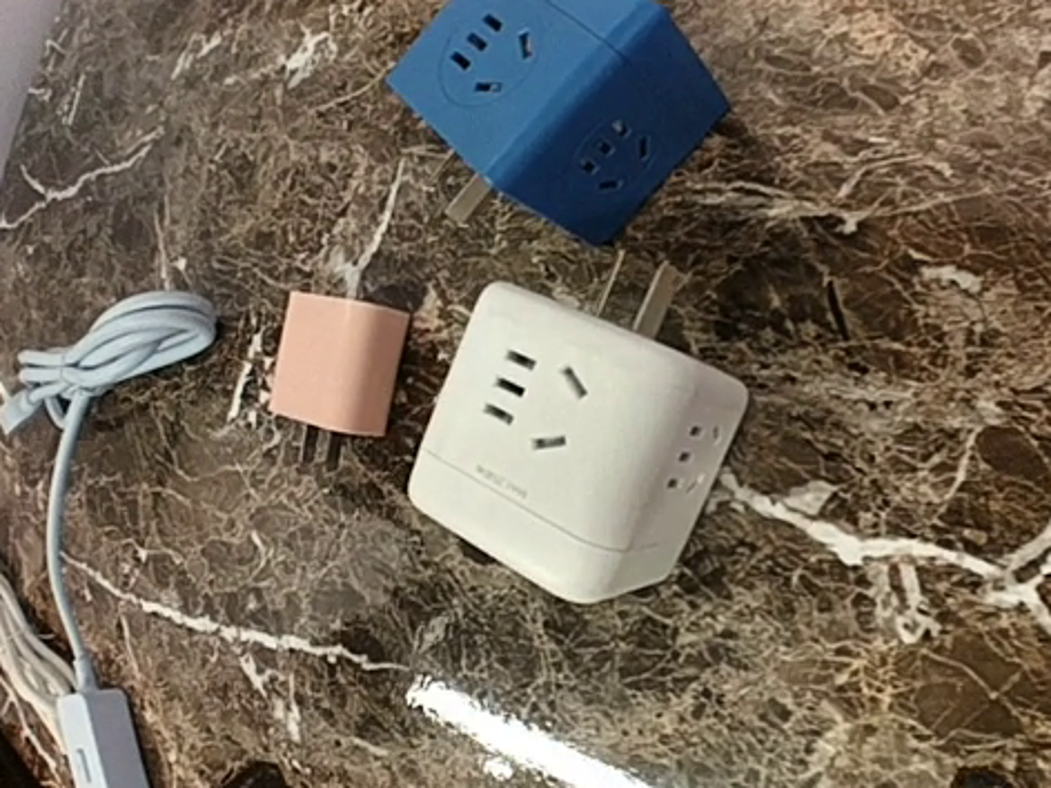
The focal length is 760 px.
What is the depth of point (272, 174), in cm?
28.8
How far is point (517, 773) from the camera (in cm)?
22.3
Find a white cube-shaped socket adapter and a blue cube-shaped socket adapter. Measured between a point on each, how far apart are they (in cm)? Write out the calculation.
White cube-shaped socket adapter: at (580, 437), depth ≈ 15.6 cm
Blue cube-shaped socket adapter: at (560, 81), depth ≈ 16.1 cm
Offset in the image plane ≈ 8.1 cm
Depth offset = 16.1 − 15.6 = 0.5 cm
Distance = √(offset in the image plane² + depth offset²) = √(8.1² + 0.5²) = 8.1 cm
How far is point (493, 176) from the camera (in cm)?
16.8
